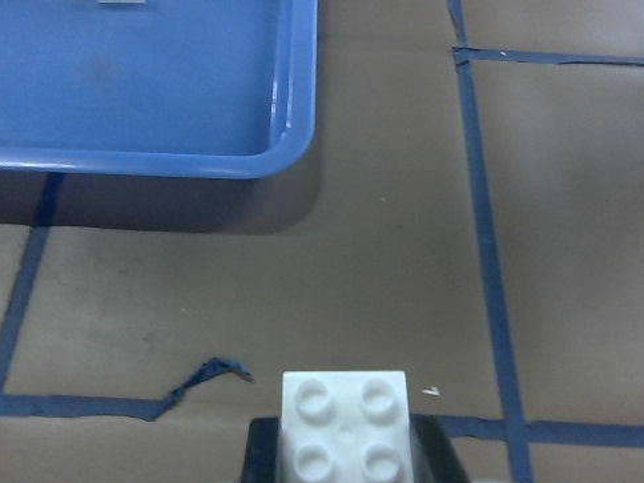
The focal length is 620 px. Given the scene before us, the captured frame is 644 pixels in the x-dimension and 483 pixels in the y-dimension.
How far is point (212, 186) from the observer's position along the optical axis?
34.4cm

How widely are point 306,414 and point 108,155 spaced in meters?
0.21

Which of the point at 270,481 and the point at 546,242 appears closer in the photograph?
the point at 270,481

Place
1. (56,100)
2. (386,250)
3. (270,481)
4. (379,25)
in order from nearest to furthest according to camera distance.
(270,481)
(386,250)
(56,100)
(379,25)

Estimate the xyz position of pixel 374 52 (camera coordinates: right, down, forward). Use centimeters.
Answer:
(3.4, -12.4, 40.6)

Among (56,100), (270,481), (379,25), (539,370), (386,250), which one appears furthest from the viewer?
(379,25)

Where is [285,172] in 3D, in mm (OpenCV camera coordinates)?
(-21, -39, 352)

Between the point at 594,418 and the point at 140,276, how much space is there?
0.23 metres

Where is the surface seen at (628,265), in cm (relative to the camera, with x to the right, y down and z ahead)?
(16.1, 1.3, 33.2)

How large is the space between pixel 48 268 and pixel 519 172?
0.26 m

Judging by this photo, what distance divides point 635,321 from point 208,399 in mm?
214

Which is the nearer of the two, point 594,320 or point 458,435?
point 458,435

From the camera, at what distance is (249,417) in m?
0.28

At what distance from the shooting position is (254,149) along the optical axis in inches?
14.09

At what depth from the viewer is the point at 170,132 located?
36.2 centimetres

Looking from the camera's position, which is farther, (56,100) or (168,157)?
(56,100)

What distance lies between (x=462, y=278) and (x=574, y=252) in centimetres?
6.4

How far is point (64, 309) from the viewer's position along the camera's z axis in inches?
11.92

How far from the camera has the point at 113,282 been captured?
1.022ft

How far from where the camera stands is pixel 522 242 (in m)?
0.34

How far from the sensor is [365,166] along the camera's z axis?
0.36m

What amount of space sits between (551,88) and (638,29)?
0.297ft

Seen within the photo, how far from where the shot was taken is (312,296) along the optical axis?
1.028 feet
